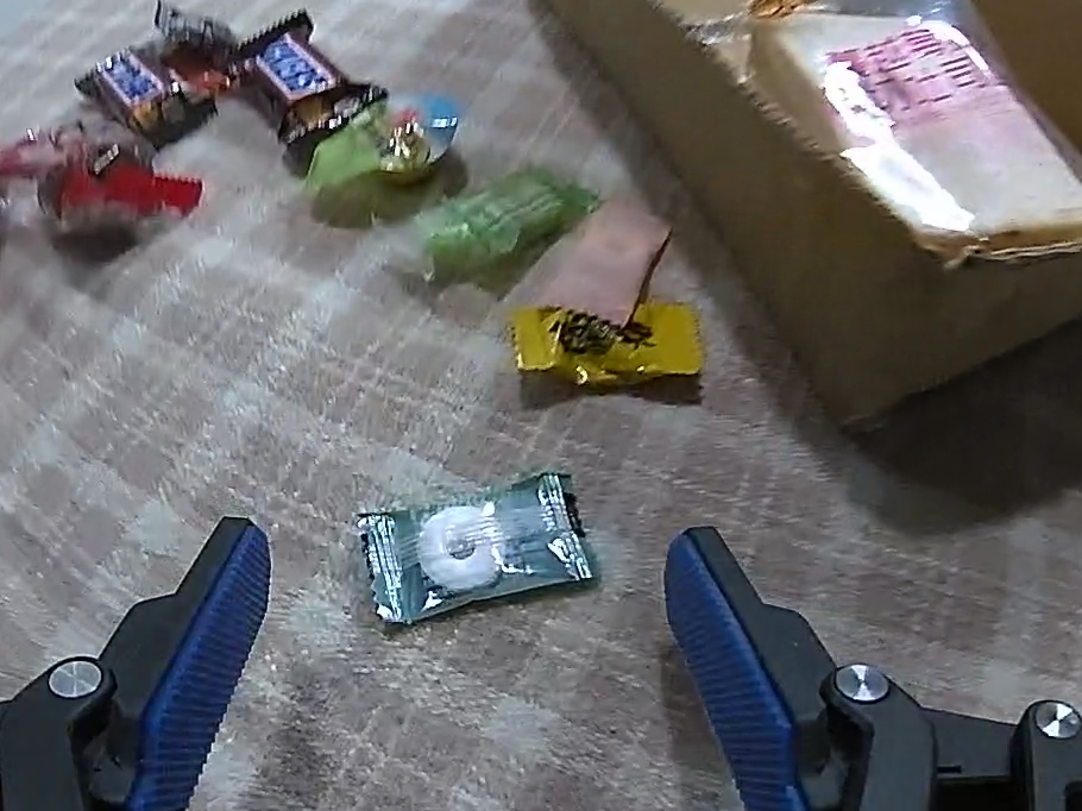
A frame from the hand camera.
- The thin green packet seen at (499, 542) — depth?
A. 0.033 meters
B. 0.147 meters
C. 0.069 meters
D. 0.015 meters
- B
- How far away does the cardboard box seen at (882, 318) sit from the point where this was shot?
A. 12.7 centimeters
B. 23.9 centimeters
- A
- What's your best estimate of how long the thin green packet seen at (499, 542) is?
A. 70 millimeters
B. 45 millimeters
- B
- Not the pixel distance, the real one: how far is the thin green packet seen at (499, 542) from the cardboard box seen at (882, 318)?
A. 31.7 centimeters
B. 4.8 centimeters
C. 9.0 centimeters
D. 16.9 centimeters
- C
